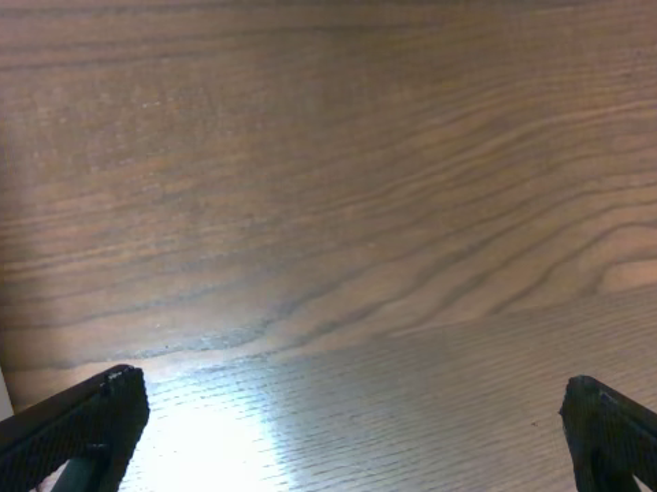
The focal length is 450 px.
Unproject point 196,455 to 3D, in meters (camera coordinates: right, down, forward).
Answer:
(-0.083, 0.132, 0.283)

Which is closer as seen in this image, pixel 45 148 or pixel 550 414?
pixel 45 148

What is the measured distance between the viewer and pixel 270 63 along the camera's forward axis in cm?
26.7

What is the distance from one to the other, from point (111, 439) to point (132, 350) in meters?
0.205

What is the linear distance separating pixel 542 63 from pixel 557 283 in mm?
144

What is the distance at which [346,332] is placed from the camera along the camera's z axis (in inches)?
11.14

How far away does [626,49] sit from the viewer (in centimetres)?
28.0

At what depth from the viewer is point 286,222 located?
27.5 centimetres

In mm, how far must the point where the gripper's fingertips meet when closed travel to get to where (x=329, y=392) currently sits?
200

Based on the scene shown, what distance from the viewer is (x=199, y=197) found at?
271mm

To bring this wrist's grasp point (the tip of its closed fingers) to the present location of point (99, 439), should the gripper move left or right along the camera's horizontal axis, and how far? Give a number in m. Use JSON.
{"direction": "left", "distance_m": 0.046}

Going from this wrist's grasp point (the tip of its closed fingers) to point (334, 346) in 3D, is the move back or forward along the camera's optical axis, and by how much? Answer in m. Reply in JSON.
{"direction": "forward", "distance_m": 0.188}

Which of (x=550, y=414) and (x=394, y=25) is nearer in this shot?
(x=394, y=25)

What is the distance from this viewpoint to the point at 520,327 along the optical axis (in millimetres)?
290

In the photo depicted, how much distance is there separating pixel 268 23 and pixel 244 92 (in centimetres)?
4.3

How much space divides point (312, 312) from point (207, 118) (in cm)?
13.4

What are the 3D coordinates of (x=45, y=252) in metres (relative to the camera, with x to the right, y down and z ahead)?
(-0.166, 0.004, 0.268)

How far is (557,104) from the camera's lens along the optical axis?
11.03 inches

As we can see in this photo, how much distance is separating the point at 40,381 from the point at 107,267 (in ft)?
0.264

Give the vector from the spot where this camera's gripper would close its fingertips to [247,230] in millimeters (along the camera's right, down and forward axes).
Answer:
(-54, -44, 179)

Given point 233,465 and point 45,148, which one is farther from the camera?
point 233,465

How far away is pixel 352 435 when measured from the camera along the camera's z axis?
0.288 meters

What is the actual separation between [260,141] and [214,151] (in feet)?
0.093

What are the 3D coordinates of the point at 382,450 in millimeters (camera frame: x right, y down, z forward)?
(36, 135, 291)

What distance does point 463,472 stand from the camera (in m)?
0.295
